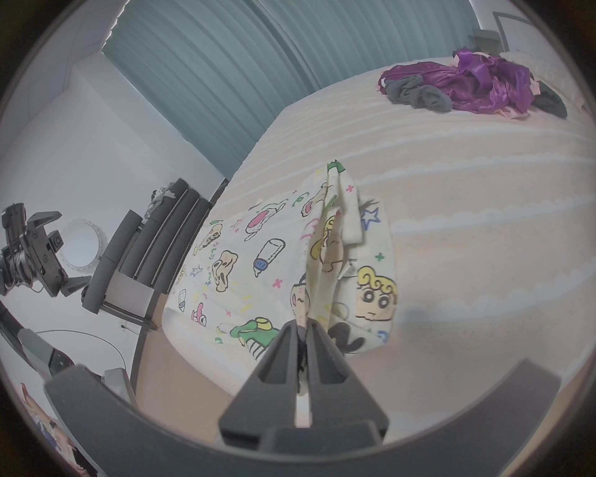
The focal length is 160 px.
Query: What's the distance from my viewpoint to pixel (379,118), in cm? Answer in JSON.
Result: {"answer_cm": 25.6}
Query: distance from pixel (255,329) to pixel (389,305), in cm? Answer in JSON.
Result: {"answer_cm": 10.2}
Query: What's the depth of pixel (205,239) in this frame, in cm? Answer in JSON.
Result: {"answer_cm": 22.5}
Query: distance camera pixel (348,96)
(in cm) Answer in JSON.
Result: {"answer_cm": 45.3}
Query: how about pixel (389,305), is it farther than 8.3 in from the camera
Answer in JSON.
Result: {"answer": false}
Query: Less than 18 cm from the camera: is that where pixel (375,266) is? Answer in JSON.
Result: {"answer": true}
